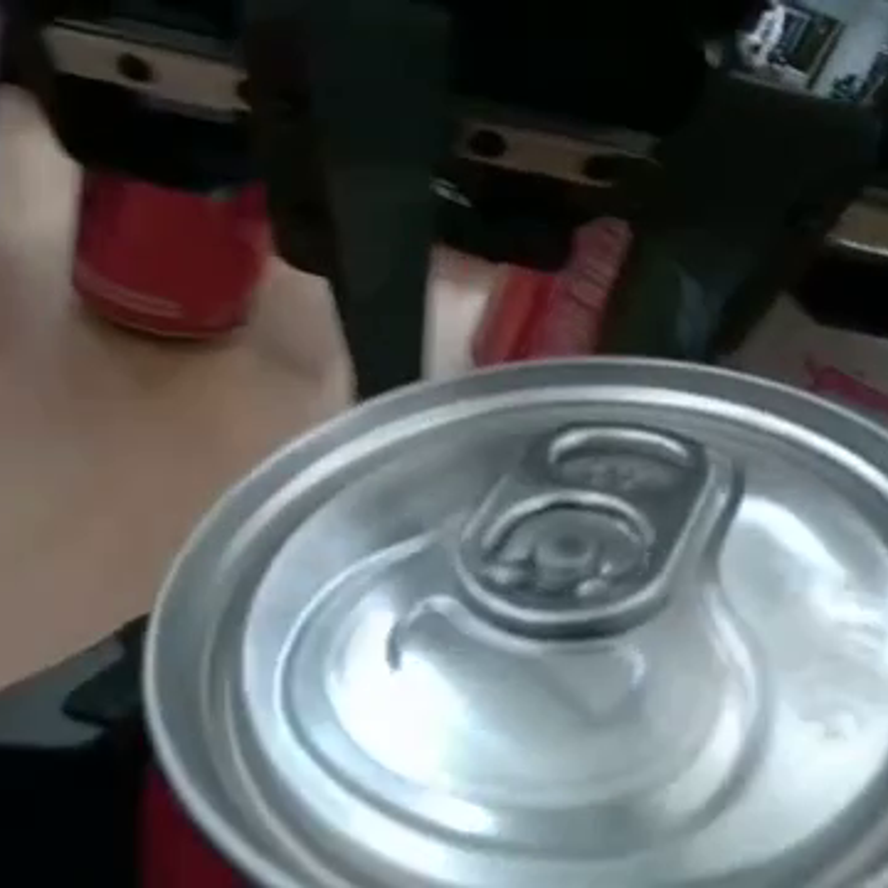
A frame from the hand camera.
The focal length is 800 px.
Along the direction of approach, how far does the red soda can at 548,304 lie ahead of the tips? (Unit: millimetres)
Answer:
148 mm
